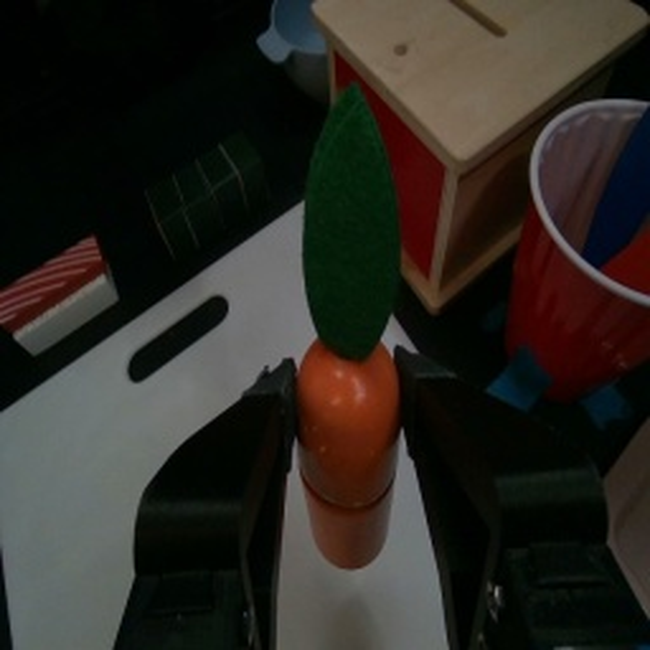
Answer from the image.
Depth ordering question: the spot at (x=184, y=608) in front of the spot at (x=458, y=443) relative to the camera?
a: Yes
b: No
a
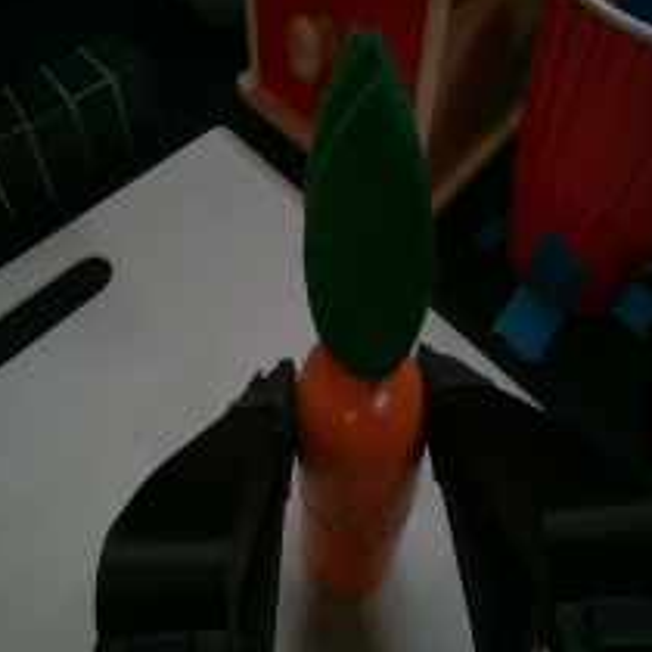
Depth ordering question: the spot at (x=138, y=274) in front of the spot at (x=448, y=603) relative to the camera?
a: No
b: Yes
a
